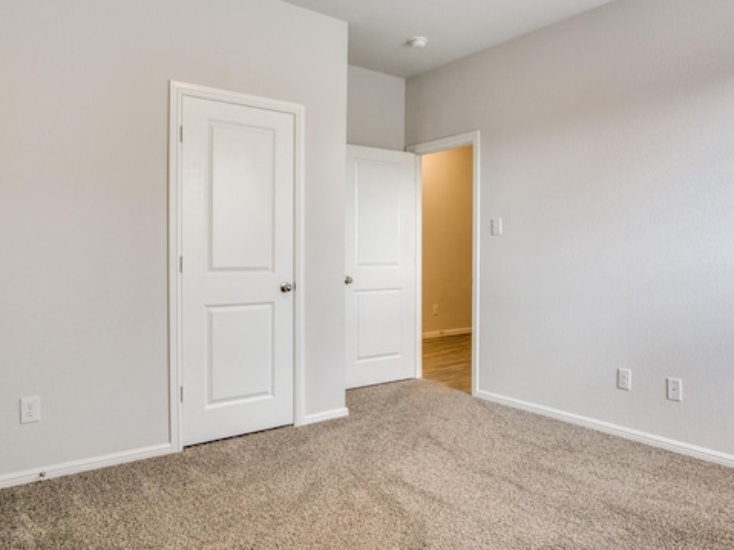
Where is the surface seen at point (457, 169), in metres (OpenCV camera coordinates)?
(1.21, -1.41, 6.79)

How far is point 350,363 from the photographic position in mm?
4232

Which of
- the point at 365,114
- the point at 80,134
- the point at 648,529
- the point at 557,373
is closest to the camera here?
the point at 648,529

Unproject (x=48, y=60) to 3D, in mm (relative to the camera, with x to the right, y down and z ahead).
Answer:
(-1503, -1023, 2594)

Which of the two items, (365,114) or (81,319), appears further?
(365,114)

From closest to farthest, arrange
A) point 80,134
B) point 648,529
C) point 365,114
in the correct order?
point 648,529 → point 80,134 → point 365,114

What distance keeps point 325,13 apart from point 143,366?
7.84ft

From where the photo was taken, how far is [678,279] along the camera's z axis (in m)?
2.71

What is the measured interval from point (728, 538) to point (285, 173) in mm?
2841

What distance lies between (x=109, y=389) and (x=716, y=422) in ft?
10.2

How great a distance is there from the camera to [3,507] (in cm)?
237

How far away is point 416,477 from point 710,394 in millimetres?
1594

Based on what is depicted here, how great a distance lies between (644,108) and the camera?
2828 mm

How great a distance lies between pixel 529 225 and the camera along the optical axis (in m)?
3.51

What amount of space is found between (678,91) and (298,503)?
284 centimetres

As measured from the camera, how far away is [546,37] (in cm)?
335

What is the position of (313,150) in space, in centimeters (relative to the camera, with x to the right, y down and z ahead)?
(-34, -80, 338)

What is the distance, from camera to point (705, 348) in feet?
8.54

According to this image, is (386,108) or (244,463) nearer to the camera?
(244,463)

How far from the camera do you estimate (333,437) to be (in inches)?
123

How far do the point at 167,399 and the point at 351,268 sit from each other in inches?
69.0

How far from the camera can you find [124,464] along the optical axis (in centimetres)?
280
